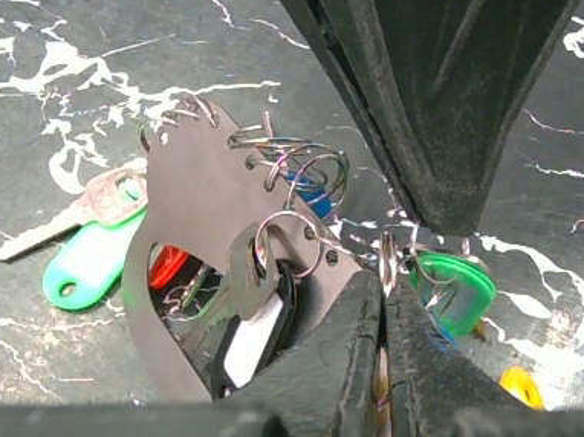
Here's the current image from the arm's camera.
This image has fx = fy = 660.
* **sensor-to-green-tagged key at pixel 444,288 distance:** 6.6 inches
* **sensor-to-green tag at pixel 83,272 distance:** 8.6 inches
* **the green tag at pixel 83,272 overall length:** 1.4 inches
